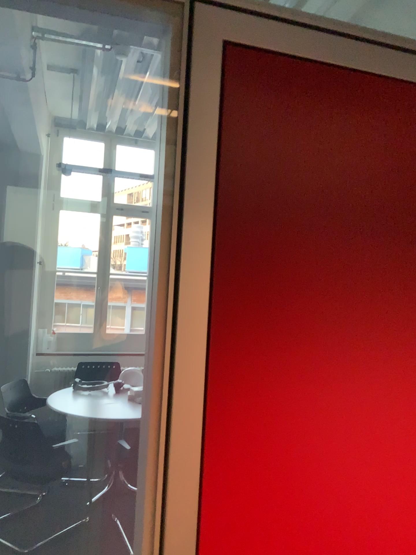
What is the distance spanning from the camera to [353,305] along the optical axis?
30.9 inches

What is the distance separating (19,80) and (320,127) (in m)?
2.91

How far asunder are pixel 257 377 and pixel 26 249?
4.63 m

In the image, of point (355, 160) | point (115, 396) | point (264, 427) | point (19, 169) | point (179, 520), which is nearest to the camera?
point (179, 520)

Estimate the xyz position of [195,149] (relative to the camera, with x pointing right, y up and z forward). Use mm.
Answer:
(-19, 186, 702)

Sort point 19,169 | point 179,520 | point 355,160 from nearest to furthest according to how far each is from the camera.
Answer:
point 179,520 → point 355,160 → point 19,169

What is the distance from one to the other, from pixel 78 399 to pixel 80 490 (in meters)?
0.70

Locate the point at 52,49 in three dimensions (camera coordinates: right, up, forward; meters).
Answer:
(-1.16, 1.66, 3.45)

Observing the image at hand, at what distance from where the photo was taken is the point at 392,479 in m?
0.81

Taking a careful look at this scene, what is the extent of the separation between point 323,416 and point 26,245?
4662 millimetres

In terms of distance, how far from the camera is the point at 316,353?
764 millimetres

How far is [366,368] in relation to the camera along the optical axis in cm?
79

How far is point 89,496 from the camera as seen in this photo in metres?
3.58

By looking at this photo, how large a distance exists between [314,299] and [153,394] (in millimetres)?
302

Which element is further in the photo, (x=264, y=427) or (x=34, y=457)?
(x=34, y=457)

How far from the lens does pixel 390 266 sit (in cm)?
81

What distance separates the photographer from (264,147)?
2.43 feet

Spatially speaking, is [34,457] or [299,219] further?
[34,457]

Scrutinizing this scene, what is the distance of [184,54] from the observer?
707mm

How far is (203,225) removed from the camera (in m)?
0.70

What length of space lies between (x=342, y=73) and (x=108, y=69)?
3.42 meters

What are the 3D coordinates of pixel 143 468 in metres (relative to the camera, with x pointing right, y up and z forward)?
(-0.10, -0.30, 0.70)

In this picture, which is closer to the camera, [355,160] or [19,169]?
[355,160]
